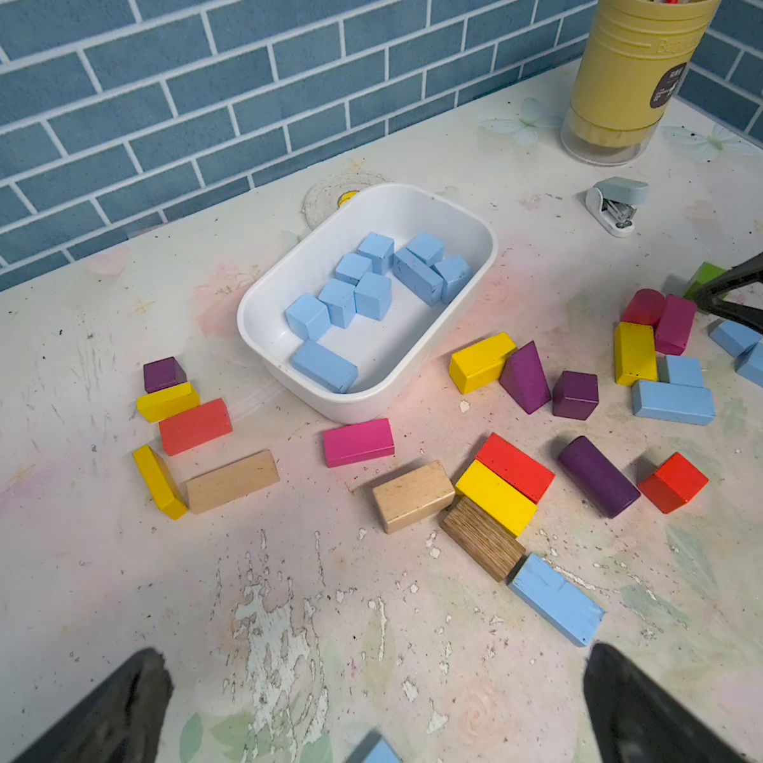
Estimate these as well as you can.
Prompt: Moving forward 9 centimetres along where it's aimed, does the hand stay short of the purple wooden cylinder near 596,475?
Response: Yes

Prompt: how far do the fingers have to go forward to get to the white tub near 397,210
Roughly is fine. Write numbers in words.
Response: Forty-two centimetres

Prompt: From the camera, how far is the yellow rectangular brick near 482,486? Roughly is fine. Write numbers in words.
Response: Thirty-four centimetres

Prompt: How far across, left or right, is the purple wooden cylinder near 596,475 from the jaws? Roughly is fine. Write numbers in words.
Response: Seventeen centimetres right

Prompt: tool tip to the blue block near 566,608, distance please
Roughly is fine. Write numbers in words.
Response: Twenty-six centimetres

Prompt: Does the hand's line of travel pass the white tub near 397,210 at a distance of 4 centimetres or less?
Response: No

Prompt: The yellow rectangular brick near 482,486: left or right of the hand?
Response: Right

